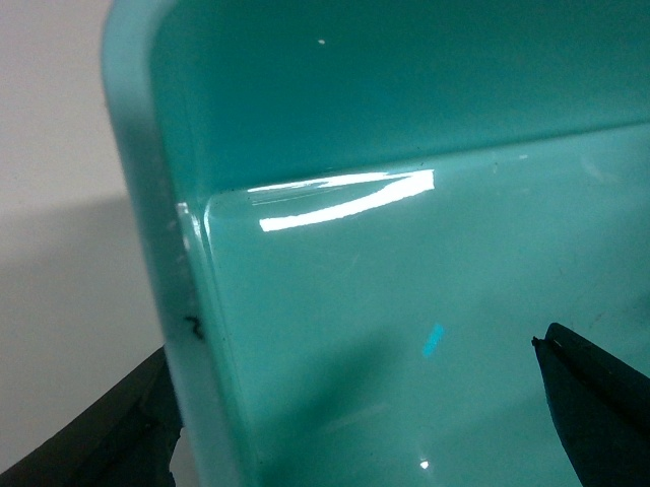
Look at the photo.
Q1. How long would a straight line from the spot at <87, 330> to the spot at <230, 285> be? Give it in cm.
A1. 4.8cm

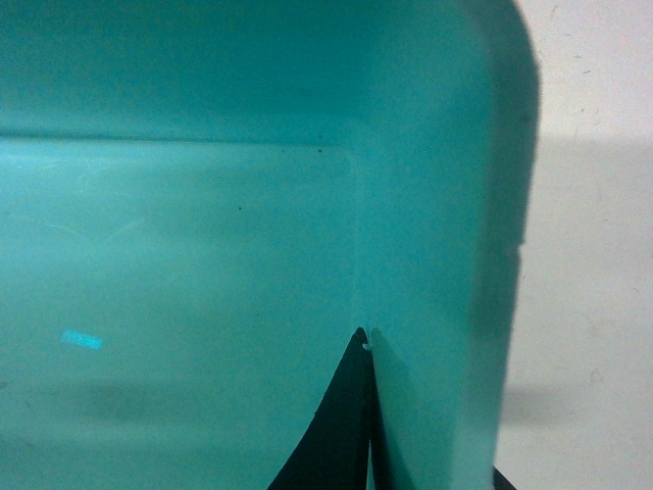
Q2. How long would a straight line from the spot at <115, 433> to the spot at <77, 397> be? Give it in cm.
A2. 1.9cm

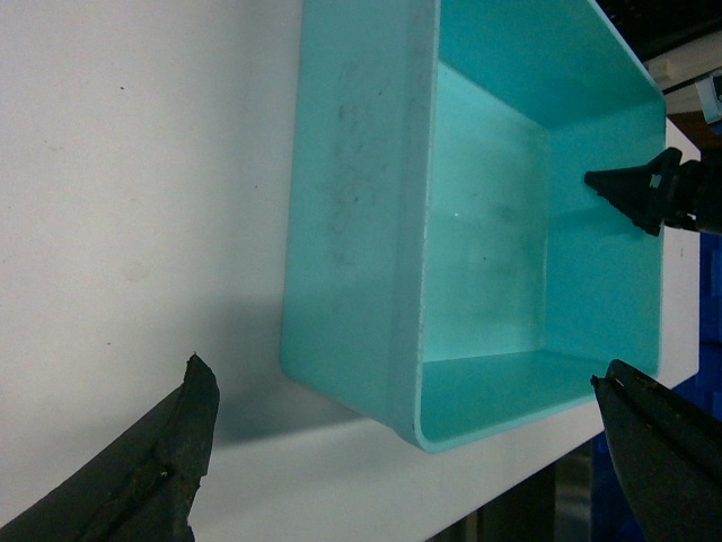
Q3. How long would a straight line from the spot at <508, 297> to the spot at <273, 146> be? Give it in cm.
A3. 24.6cm

